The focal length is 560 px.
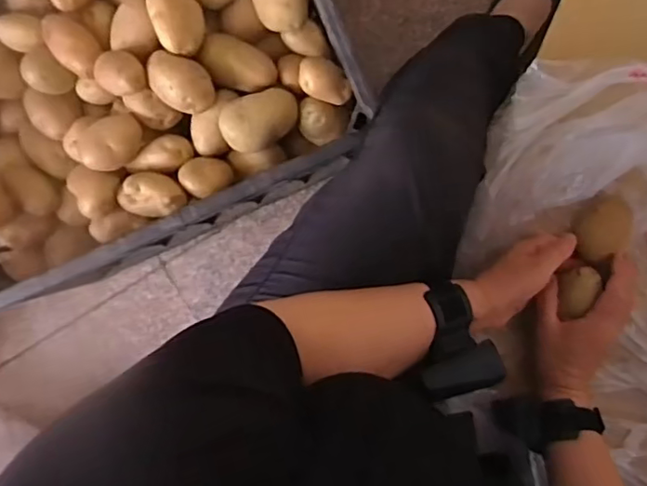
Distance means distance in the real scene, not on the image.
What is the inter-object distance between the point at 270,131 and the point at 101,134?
6.49 inches

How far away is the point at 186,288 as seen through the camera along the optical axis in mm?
877

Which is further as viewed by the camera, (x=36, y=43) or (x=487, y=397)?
(x=36, y=43)

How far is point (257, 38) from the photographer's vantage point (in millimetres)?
598

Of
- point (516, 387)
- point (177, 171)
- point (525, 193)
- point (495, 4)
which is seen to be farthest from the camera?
point (495, 4)

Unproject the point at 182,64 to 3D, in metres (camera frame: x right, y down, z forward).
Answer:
(-0.131, -0.172, 0.569)

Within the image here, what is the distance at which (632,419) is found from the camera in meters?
0.537

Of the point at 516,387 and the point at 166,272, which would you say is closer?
the point at 516,387

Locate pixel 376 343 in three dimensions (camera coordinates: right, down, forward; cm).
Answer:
(4.3, 7.5, 42.5)

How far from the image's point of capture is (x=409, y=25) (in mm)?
808

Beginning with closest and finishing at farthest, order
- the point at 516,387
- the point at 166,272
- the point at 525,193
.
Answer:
the point at 525,193, the point at 516,387, the point at 166,272

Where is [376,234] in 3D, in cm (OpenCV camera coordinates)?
(4.4, -0.7, 43.9)

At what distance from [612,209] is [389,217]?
24.7cm

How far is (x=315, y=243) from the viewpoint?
46.0 cm

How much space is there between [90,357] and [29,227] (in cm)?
27.2

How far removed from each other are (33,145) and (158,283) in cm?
27.1

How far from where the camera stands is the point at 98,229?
0.638 m

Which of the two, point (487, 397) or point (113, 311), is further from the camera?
point (113, 311)

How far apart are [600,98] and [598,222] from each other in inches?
4.92

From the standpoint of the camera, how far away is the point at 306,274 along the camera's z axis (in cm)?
46.3

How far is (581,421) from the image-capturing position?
1.627 feet

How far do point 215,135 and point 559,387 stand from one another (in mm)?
428

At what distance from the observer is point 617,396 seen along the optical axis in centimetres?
53.3
